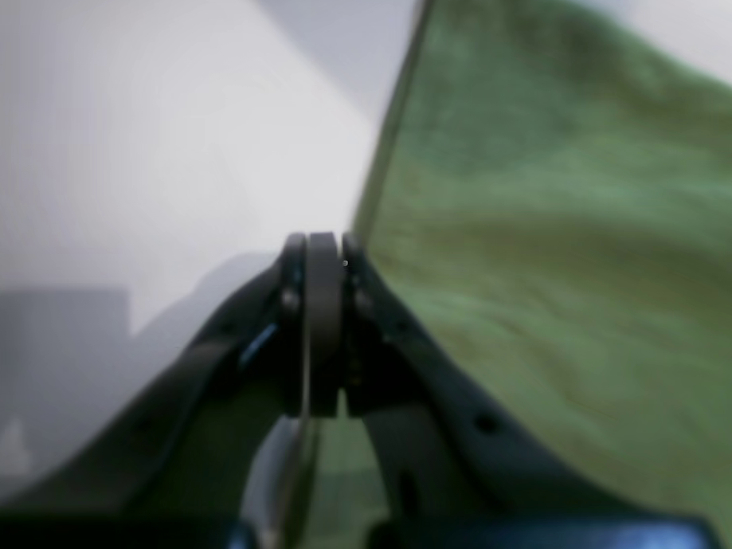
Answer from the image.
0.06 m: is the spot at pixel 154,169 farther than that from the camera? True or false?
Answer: true
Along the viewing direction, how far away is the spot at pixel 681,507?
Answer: about 16.3 cm
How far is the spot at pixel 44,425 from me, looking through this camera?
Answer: about 13.0 cm
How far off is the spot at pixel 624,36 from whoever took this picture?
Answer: about 15.9 cm
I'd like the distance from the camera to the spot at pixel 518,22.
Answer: about 15.3 cm
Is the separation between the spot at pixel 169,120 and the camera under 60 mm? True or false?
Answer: false
